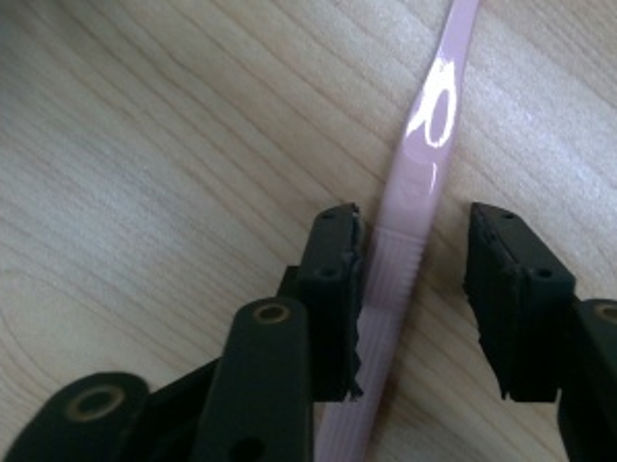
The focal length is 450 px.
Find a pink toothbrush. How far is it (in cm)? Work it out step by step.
Position in the image: (407, 209)
Opposite edges: (380, 207), (431, 222)
Apparent size = sqrt((431 - 380)**2 + (222 - 207)**2) = 53 px
Real size ~ 1.3 cm
Distance from the camera = focal length * real size / apparent size = 450 * 1.3 / 53 = 11.0 cm
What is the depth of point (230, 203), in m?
0.113
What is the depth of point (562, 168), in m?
0.107
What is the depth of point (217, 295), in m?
0.116
